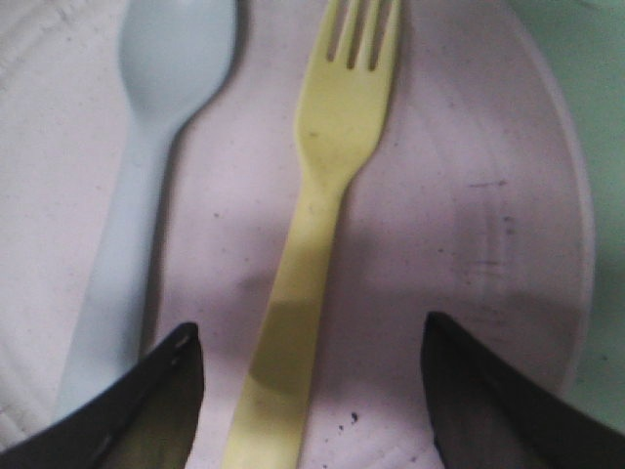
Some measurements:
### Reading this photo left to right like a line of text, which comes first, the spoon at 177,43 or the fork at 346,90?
The spoon.

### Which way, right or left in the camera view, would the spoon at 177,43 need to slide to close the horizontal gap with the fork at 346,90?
Right.

